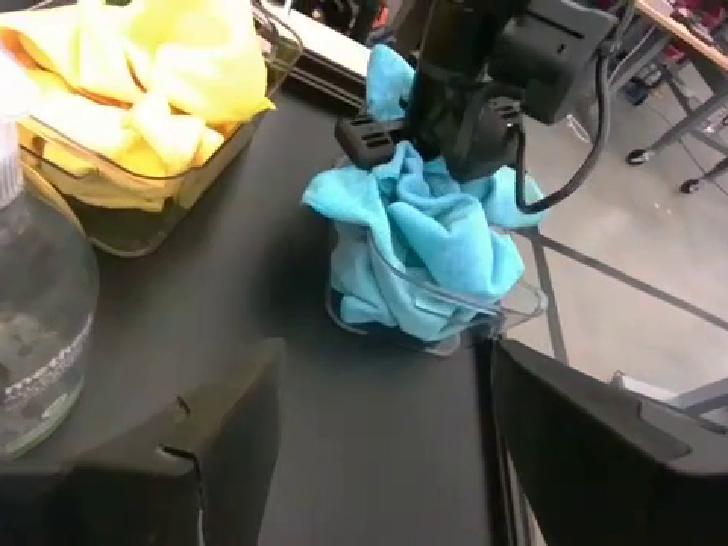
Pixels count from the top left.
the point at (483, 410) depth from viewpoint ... 18.3 inches
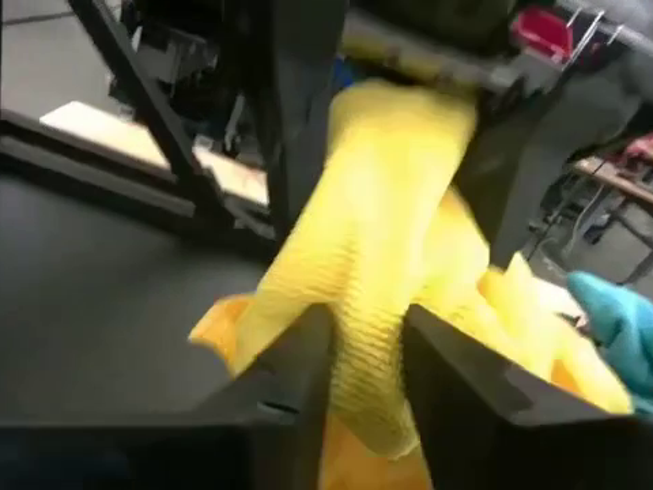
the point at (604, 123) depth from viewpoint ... 5.4 inches
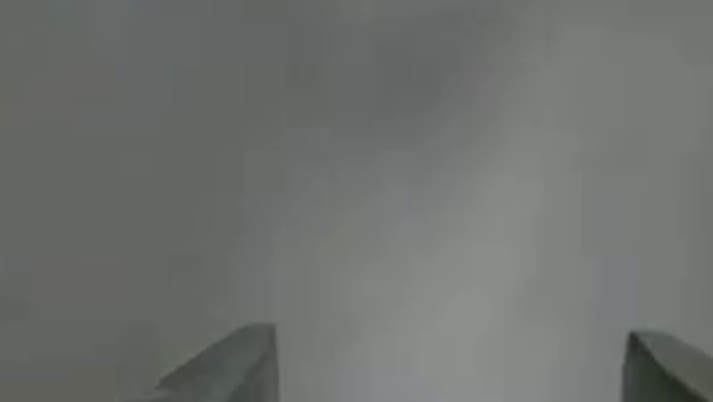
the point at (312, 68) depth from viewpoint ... 10.4 inches
